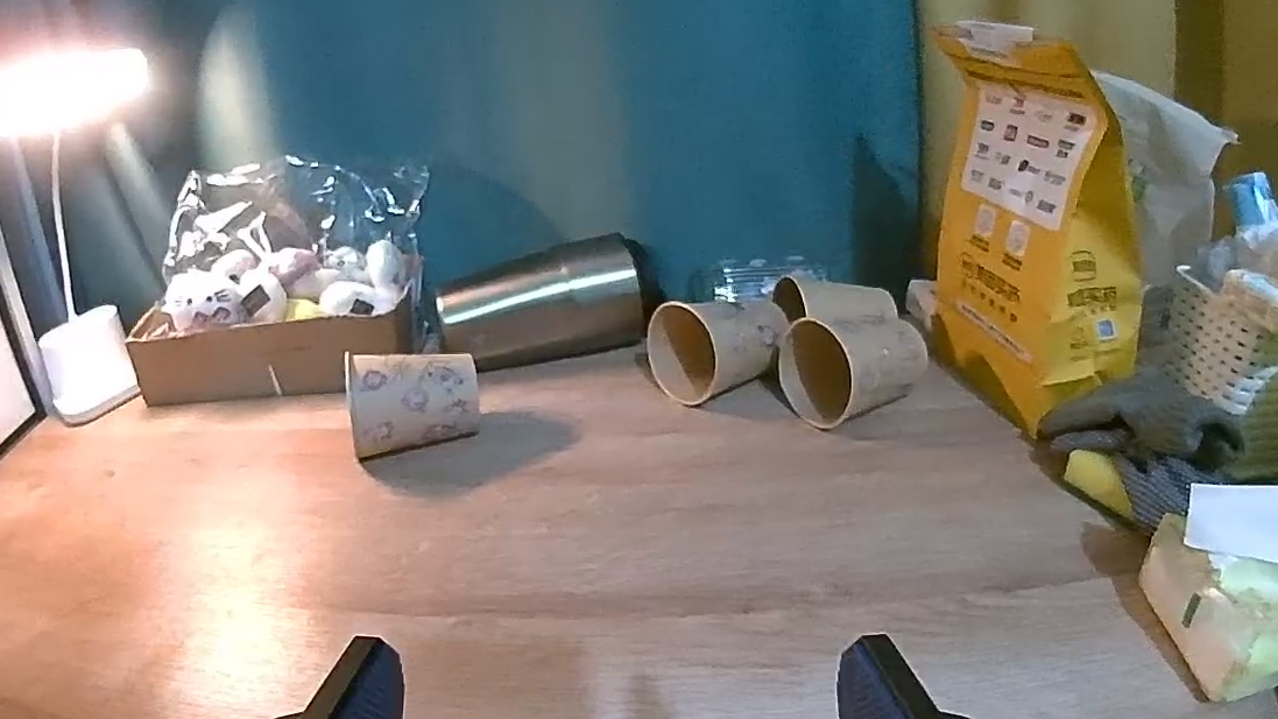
Does hugging the left side of the frame give less or more clearance from the paper cup than hugging the right side? Answer: less
If a grasp were aimed at the exact centre of this view, on which side of the gripper would the paper cup be, right or left? Answer: left
